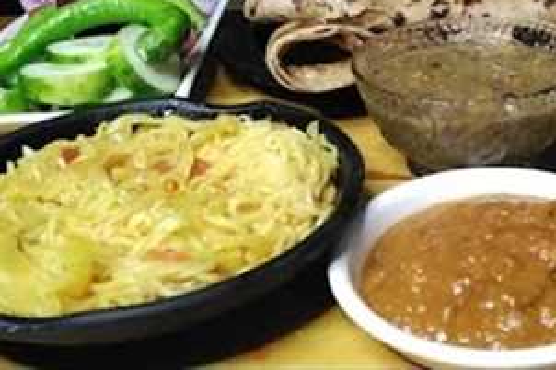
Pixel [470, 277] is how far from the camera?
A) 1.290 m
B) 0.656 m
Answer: B
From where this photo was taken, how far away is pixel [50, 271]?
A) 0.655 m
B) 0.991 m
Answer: A
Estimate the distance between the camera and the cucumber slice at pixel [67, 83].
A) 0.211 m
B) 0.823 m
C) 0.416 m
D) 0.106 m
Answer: B
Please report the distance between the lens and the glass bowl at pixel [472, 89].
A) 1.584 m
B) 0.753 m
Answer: B
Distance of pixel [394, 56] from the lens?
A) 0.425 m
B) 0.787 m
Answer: B
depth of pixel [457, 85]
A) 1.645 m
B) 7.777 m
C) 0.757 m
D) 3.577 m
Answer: C
